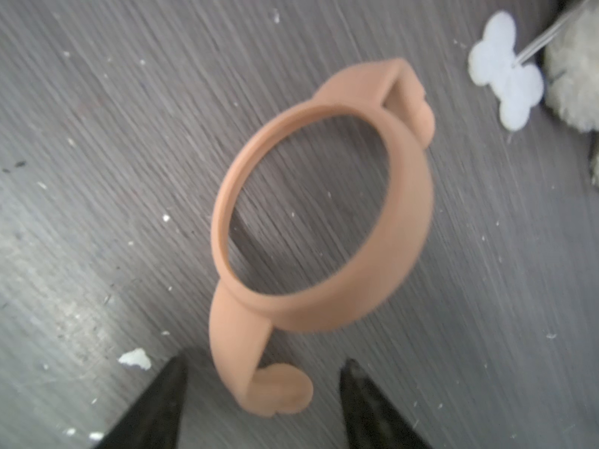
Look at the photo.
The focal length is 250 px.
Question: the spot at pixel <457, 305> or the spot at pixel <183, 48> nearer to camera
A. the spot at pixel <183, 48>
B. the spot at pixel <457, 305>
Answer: A. the spot at pixel <183, 48>

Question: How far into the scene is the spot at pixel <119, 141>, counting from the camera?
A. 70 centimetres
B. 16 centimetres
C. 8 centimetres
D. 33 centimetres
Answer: C. 8 centimetres

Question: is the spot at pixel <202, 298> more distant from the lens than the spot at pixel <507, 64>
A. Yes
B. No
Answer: B. No

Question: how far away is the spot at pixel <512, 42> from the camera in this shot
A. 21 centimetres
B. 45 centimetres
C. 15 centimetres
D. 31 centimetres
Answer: C. 15 centimetres

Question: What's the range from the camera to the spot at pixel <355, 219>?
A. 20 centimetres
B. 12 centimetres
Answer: B. 12 centimetres

